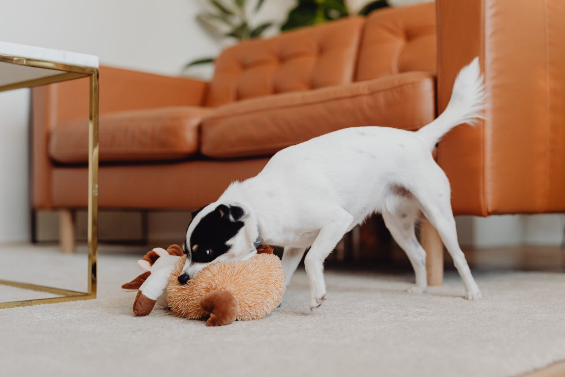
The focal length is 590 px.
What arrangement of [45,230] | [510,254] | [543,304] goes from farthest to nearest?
[45,230], [510,254], [543,304]

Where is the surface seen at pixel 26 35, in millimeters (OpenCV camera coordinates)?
(-1408, -843, 3236)

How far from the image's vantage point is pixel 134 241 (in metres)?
3.66

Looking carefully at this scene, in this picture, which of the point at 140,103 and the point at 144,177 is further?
the point at 140,103

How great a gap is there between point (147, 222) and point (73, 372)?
307cm

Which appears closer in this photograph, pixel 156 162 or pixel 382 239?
pixel 156 162

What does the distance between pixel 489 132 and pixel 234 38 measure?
9.52 ft

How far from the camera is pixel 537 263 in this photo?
7.59ft

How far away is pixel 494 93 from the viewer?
5.12ft

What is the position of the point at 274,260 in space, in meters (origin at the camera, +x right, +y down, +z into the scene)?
(-0.02, 0.16, 1.27)

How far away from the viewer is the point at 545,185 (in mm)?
1695

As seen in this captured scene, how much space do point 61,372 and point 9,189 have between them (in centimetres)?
275

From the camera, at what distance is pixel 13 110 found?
3240mm

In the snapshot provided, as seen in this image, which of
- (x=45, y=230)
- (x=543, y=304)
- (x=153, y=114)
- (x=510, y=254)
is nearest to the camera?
(x=543, y=304)

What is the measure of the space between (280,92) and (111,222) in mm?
1457

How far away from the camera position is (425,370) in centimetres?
77

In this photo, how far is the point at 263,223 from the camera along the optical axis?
4.14 ft

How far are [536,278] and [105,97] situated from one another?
2090 mm

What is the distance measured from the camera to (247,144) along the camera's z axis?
1962mm

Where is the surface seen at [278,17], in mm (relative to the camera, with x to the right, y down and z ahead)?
(-28, -1289, 4426)

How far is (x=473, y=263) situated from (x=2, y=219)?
2452 mm

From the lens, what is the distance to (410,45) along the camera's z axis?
247cm

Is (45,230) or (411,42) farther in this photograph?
(45,230)
